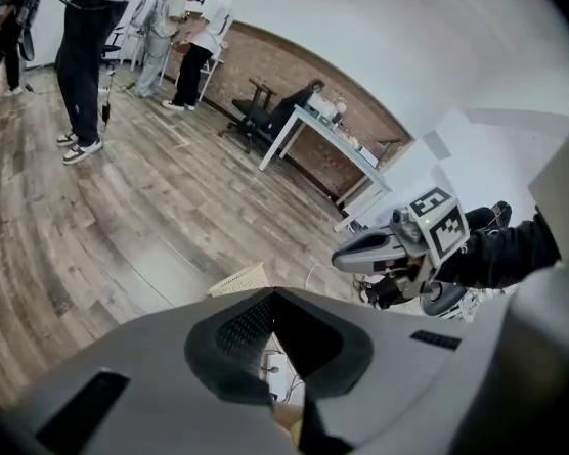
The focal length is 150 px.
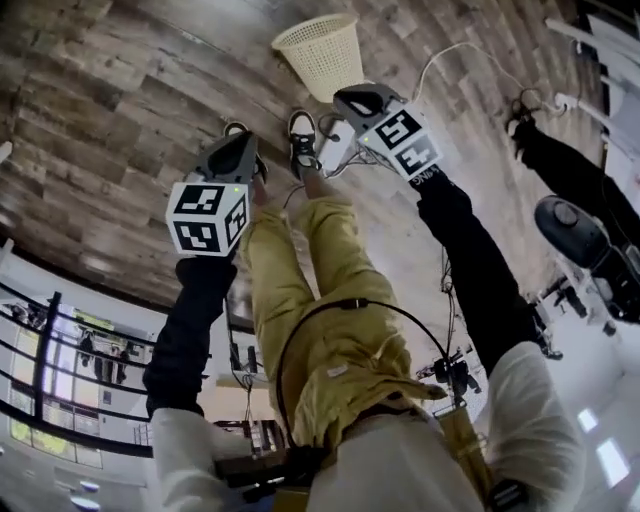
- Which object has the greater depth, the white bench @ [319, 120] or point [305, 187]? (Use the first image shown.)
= point [305, 187]
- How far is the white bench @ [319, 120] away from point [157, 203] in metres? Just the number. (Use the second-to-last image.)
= 1.41
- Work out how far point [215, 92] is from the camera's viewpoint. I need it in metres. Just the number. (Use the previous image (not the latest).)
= 1.78
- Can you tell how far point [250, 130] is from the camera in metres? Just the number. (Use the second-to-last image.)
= 1.62
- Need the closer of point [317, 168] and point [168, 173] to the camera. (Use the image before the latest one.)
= point [168, 173]
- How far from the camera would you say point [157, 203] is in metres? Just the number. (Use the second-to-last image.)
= 0.69
